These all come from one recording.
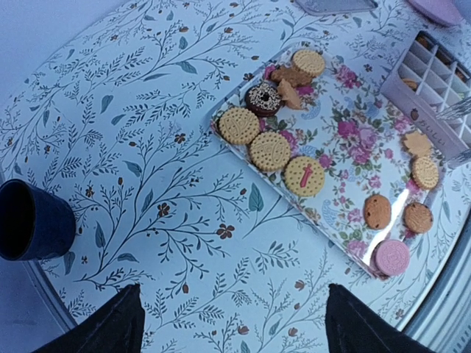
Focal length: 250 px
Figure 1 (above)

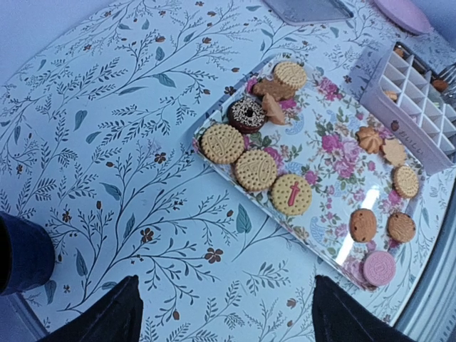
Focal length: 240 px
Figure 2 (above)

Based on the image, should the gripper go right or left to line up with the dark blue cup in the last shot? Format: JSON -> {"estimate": "left"}
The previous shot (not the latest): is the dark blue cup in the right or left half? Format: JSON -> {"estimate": "left"}
